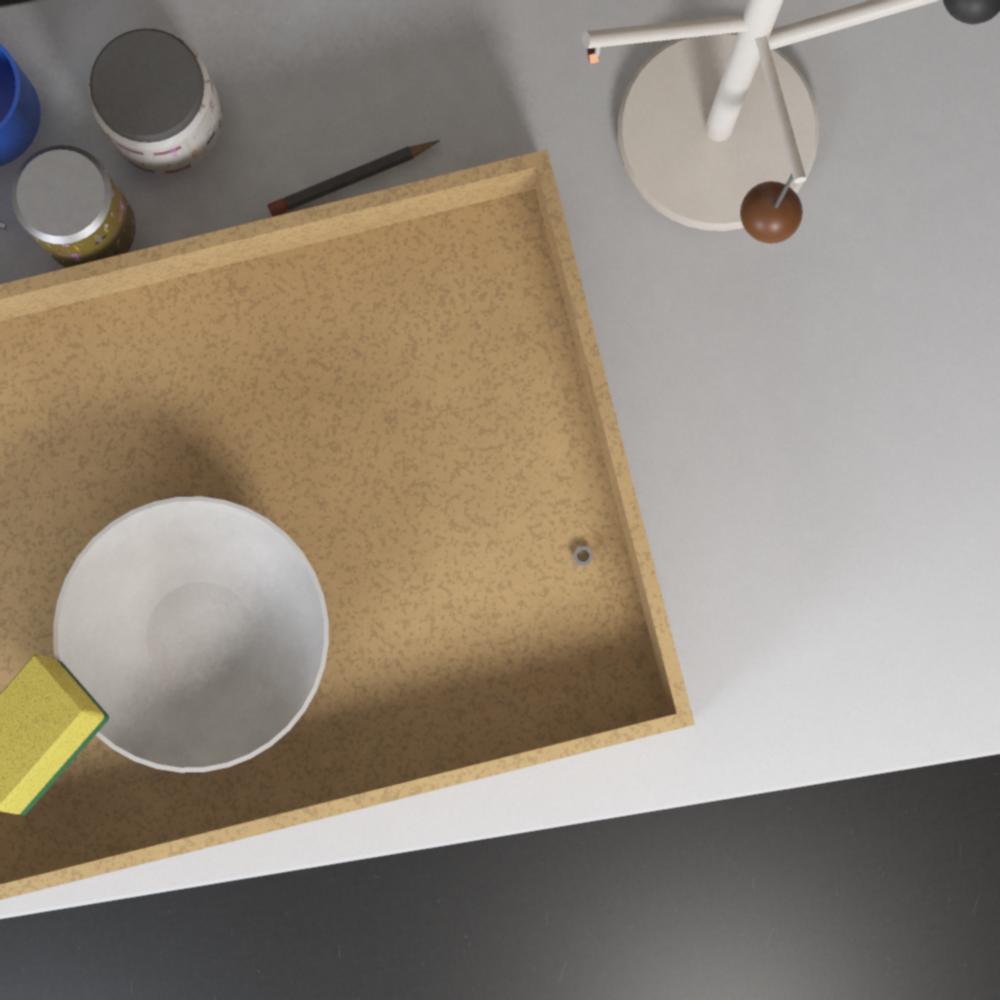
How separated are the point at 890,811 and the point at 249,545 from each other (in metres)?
0.848

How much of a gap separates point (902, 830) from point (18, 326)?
1004 mm

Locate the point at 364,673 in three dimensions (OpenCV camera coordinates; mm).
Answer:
(-94, 120, 1799)

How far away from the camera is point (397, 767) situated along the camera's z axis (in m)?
1.793

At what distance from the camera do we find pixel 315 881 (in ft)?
7.828

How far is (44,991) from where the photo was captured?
2.377 meters

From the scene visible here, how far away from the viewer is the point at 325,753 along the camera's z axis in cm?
179.4

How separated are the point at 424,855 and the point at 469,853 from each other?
0.136 ft

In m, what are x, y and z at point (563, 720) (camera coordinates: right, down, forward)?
(0.044, 0.152, 1.796)

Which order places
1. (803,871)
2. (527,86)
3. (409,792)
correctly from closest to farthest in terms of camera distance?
(409,792) → (527,86) → (803,871)

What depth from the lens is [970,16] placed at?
1.586m

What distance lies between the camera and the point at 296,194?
1821 mm

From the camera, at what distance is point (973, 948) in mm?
2381

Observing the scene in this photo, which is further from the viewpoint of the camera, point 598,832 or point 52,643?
point 598,832

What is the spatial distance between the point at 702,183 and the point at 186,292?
14.54 inches

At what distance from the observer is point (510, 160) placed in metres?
1.757

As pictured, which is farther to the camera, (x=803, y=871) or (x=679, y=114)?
(x=803, y=871)

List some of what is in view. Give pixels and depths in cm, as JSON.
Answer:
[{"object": "pencil", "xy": [347, 178], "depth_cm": 182.2}, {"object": "can", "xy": [72, 206], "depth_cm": 170.6}]
